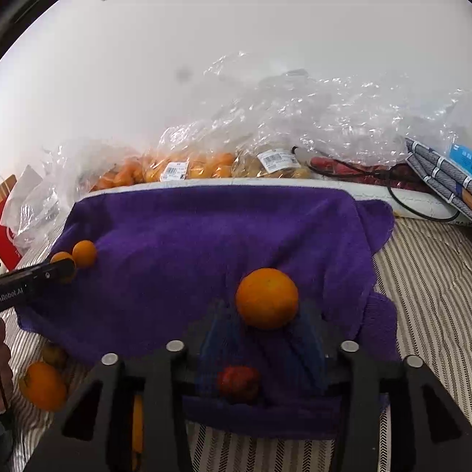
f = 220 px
The span of the large orange at (267, 295) from edge to edge is 3.9 cm.
Relative to the camera, the large orange at (267, 295) sits at a depth of 13.1 cm.
